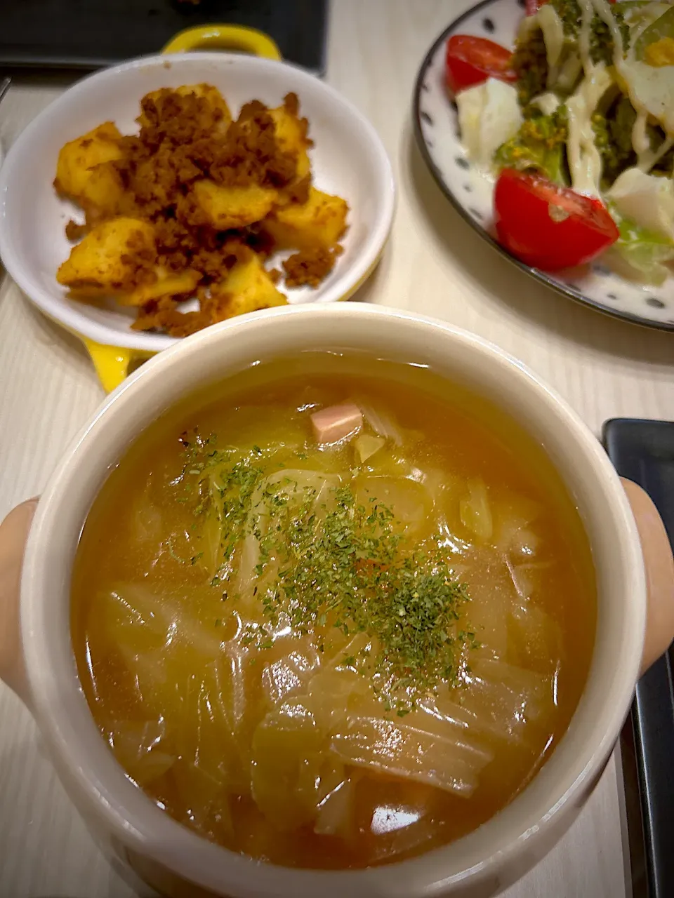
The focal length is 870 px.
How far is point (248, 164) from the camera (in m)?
0.269
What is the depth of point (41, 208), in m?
0.285
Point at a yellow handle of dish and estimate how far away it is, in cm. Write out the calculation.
Pixel: (224, 41)
Opposite edges: (169, 41), (276, 45)
Size in the image = √((276 − 169)² + (45 − 41)²) = 107 px
True size ≈ 3.8 cm
Distance = focal length × true size / size in the image = 870 × 3.8 / 107 = 30.9 cm
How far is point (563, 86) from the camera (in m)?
0.309
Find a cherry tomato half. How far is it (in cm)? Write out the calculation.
Pixel: (549, 222)
Opposite edges: (494, 198), (609, 246)
Size in the image = √((609 − 494)² + (246 − 198)²) = 125 px
True size ≈ 3.8 cm
Distance = focal length × true size / size in the image = 870 × 3.8 / 125 = 26.4 cm
